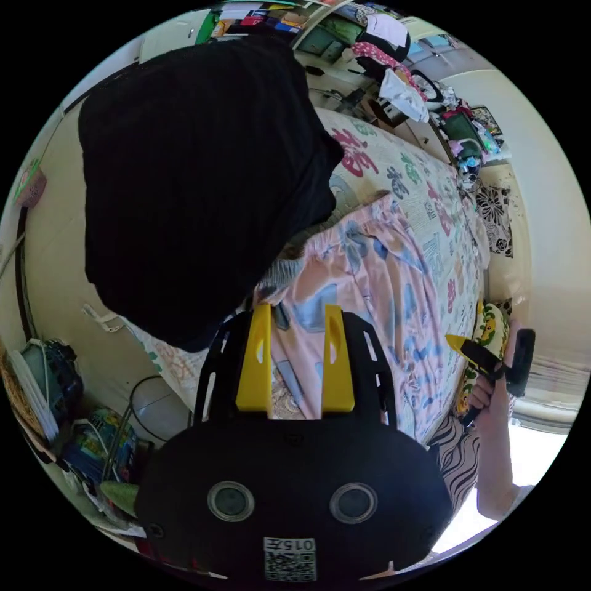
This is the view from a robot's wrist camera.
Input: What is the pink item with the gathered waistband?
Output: A pair of patterned pants
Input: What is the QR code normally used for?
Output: It is scanned to read the information stored in it.
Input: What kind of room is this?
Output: A cluttered bedroom
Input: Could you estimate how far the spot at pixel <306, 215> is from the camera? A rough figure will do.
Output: 154 mm.
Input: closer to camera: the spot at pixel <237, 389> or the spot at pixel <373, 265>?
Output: The spot at pixel <237, 389>.
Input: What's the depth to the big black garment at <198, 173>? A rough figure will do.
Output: 89 mm.
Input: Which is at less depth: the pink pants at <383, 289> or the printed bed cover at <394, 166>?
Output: The pink pants.
